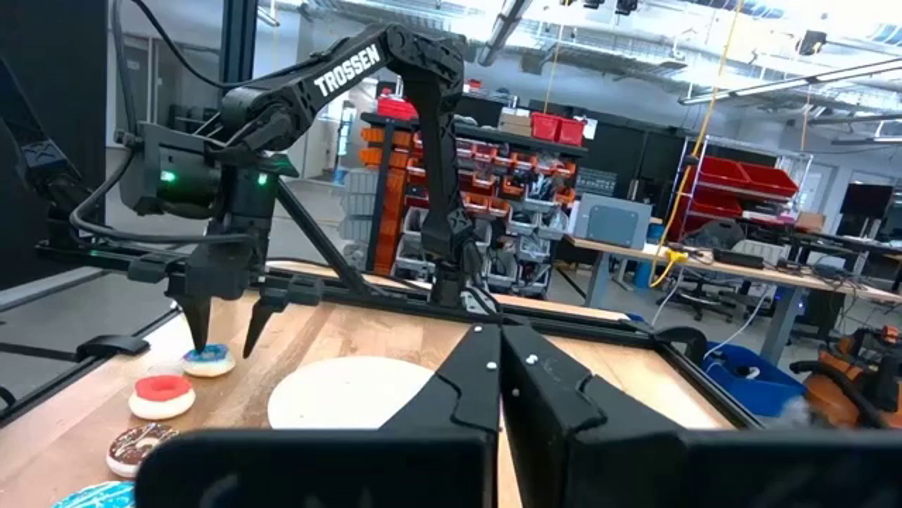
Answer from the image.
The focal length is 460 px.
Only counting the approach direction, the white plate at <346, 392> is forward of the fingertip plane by 27 cm.
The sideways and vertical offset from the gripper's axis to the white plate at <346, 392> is 12 cm left and 23 cm down.
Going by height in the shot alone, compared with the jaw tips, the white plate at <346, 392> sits lower.
